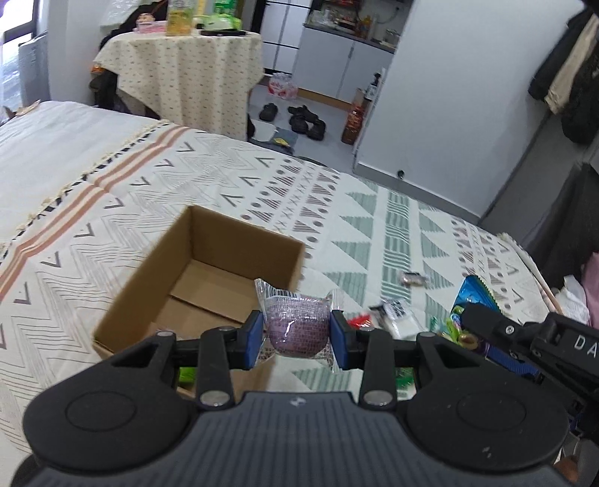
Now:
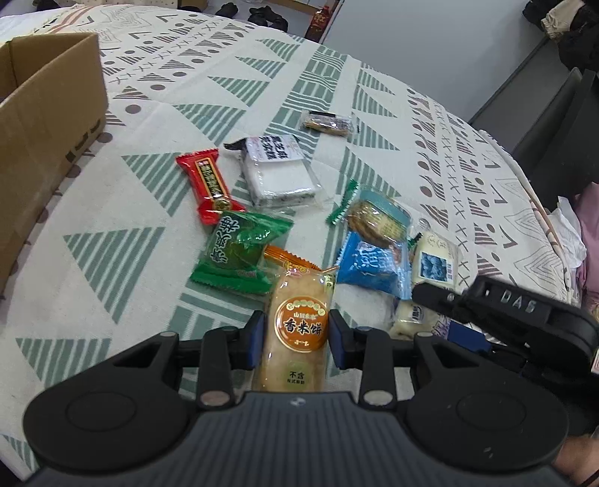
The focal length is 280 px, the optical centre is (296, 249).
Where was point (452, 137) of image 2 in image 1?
[485, 258]
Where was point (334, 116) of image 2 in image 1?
[418, 274]
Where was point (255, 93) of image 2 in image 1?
[366, 255]
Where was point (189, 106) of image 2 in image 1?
[334, 274]
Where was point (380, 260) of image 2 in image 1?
hidden
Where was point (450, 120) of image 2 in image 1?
[481, 240]
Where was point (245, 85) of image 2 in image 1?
[357, 248]
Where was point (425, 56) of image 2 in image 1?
[449, 152]
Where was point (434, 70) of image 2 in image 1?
[458, 164]
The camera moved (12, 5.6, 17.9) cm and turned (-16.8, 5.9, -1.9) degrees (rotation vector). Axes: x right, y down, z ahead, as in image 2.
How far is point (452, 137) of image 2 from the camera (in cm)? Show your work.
Match in image 1: (485, 258)
Lens distortion: too large to triangulate
Estimated depth: about 37.9 cm
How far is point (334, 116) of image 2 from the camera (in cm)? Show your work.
Match in image 1: (418, 274)
Lens distortion: too large to triangulate
Estimated depth: about 26.7 cm
